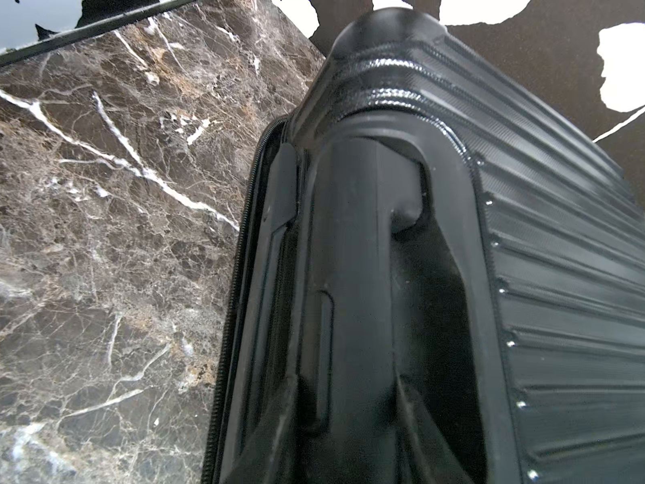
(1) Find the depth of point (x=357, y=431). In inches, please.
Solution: About 3.1 inches.
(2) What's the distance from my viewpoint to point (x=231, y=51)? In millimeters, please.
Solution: It's about 359 millimeters away.
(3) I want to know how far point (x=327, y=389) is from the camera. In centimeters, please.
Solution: Looks like 8.3 centimeters.
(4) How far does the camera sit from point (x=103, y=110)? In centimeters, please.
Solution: Roughly 27.5 centimeters from the viewpoint.
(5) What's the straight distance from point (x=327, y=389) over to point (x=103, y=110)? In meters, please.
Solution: 0.329 meters
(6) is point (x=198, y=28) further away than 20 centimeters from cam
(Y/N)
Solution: Y
